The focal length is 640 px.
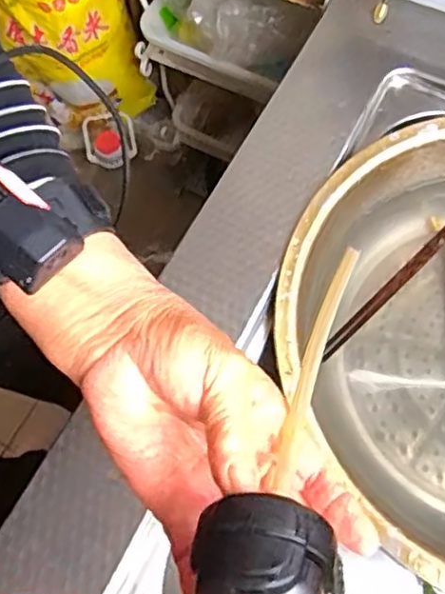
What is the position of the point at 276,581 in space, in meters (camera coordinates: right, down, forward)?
(0.020, 0.097, 0.247)

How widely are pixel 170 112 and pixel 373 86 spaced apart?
596 millimetres

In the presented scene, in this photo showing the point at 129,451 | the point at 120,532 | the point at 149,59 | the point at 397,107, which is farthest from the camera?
the point at 149,59

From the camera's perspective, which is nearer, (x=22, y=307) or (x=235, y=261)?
(x=22, y=307)

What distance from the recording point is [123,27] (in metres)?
0.975

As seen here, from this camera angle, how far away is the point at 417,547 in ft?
1.569

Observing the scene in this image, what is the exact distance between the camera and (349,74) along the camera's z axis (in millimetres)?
622

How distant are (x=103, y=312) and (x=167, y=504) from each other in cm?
9.5

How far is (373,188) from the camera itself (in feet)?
1.947

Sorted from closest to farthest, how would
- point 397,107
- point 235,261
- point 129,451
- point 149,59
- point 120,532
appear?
point 129,451
point 120,532
point 235,261
point 397,107
point 149,59

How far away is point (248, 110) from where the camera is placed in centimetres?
107.2

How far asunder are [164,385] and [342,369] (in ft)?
1.056

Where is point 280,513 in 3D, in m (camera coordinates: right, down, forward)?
(0.023, 0.079, 0.262)

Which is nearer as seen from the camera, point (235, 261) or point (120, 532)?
point (120, 532)

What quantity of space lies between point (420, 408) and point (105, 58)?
71.7cm

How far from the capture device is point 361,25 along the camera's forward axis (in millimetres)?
639

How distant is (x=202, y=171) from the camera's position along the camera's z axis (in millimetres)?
1223

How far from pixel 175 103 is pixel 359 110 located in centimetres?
57.8

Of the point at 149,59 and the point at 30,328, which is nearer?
the point at 30,328

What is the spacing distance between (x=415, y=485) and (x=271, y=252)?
235 millimetres

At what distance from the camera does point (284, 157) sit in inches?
23.35

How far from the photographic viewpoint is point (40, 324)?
0.334 metres

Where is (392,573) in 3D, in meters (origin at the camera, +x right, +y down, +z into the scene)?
(0.162, 0.251, 0.645)
